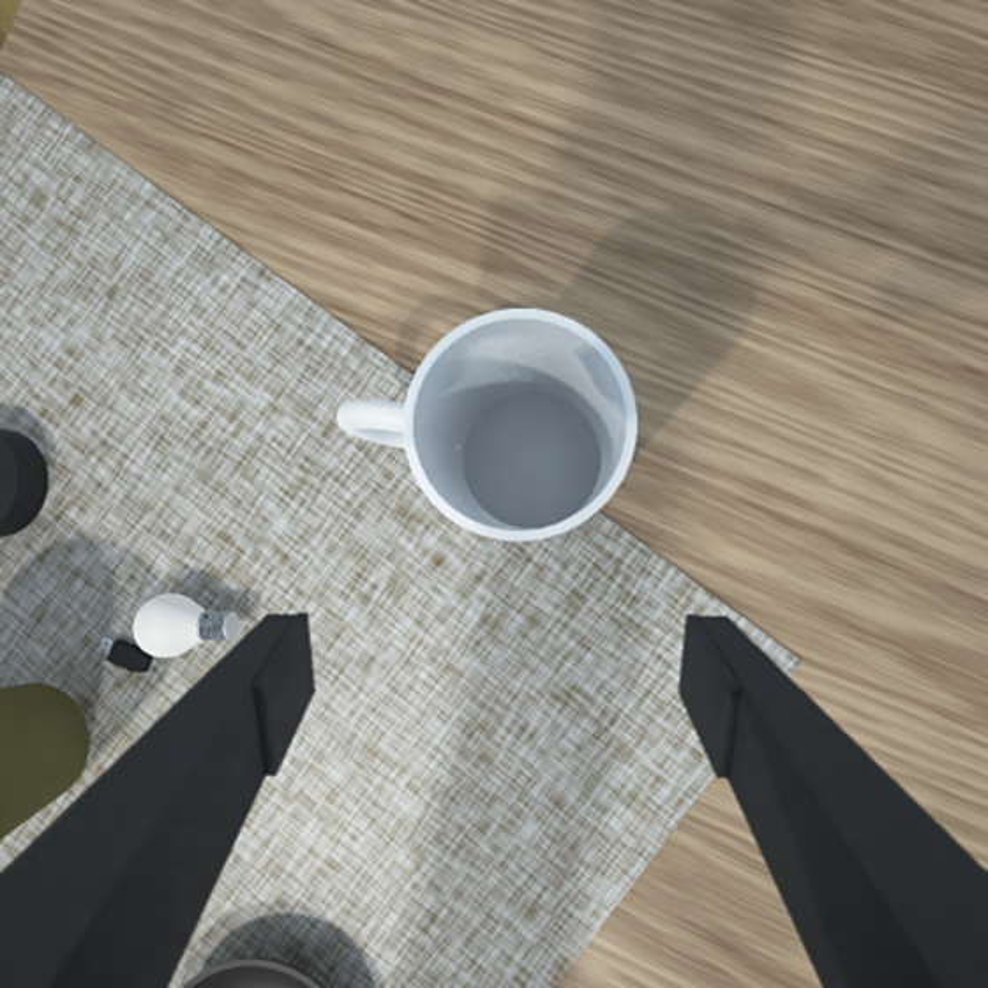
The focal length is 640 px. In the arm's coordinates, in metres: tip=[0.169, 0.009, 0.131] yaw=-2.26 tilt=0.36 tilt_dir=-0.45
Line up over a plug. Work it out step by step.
Plug: pixel (126, 655)
Going straight down, the gripper lands at: (532, 574)
Gap right in the image ≈ -0.201 m
Gap up in the image ≈ -0.041 m
Image right, in the arm's axes = (cos(yaw), sin(yaw)) = (cos(-2.26), sin(-2.26)) = (-0.636, -0.772)
Image up, in the arm's axes = (-sin(yaw), cos(yaw)) = (0.772, -0.636)
Move = gap right × image right + gap up × image up = -0.201 × (-0.636, -0.772) + (-0.041) × (0.772, -0.636) = (0.096, 0.181) m
New position = tip + move = (0.169, 0.009) + (0.096, 0.181) = (0.265, 0.190) m
Distance to move = √(0.096² + 0.181²) = 0.205 m
Lined up already (within 0.02 m)? 0.205 ≥ 0.02, so no
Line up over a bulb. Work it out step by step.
Bulb: pixel (180, 625)
Going straight down, the gripper lands at: (532, 574)
Gap right in the image ≈ -0.161 m
Gap up in the image ≈ -0.022 m
Image right, in the arm's axes = (cos(yaw), sin(yaw)) = (cos(-2.26), sin(-2.26)) = (-0.636, -0.772)
Image up, in the arm's axes = (-sin(yaw), cos(yaw)) = (0.772, -0.636)
Move = gap right × image right + gap up × image up = -0.161 × (-0.636, -0.772) + (-0.022) × (0.772, -0.636) = (0.085, 0.138) m
New position = tip + move = (0.169, 0.009) + (0.085, 0.138) = (0.254, 0.147) m
Distance to move = √(0.085² + 0.138²) = 0.162 m
Lined up already (within 0.02 m)? 0.162 ≥ 0.02, so no
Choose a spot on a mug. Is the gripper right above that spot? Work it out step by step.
Mug: pixel (512, 424)
Going straight down, the gripper lands at: (532, 574)
Gap right in the image ≈ -0.009 m
Gap up in the image ≈ 0.072 m
Image right, in the arm's axes = (cos(yaw), sin(yaw)) = (cos(-2.26), sin(-2.26)) = (-0.636, -0.772)
Image up, in the arm's axes = (-sin(yaw), cos(yaw)) = (0.772, -0.636)
Move = gap right × image right + gap up × image up = -0.009 × (-0.636, -0.772) + 0.072 × (0.772, -0.636) = (0.061, -0.039) m
New position = tip + move = (0.169, 0.009) + (0.061, -0.039) = (0.230, -0.030) m
Distance to move = √(0.061² + (-0.039)²) = 0.072 m
Lined up (within 0.02 m)? 0.072 ≥ 0.02, so no
